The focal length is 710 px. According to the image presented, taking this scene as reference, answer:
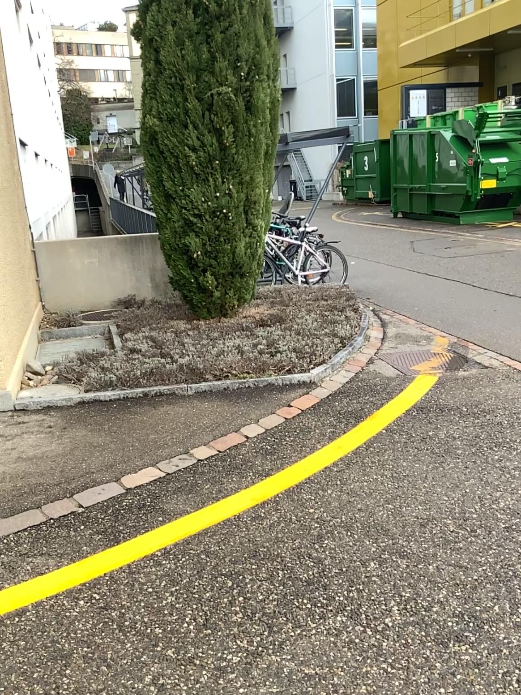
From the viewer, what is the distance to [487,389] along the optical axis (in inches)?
193

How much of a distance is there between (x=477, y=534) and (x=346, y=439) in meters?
1.21

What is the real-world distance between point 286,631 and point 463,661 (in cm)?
60

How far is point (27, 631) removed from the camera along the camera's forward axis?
2483 millimetres

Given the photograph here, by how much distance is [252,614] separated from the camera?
2.55 m

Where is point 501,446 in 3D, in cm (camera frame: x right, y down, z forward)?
(136, 56, 399)

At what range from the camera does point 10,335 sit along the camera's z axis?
4890 millimetres

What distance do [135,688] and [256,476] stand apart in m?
1.62

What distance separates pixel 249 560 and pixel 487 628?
98 centimetres

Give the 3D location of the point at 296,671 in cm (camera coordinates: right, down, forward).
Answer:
(11, 103, 224)

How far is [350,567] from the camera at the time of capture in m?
2.83

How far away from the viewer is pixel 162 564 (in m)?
2.93

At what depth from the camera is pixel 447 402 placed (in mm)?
4676

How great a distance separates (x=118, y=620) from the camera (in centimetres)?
254

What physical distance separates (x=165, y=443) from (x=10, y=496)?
3.10 feet

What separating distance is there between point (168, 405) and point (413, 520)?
2.10 meters

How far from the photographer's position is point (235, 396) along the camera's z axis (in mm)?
4911

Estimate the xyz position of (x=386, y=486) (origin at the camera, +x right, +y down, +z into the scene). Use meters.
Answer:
(0.63, 0.70, 3.54)
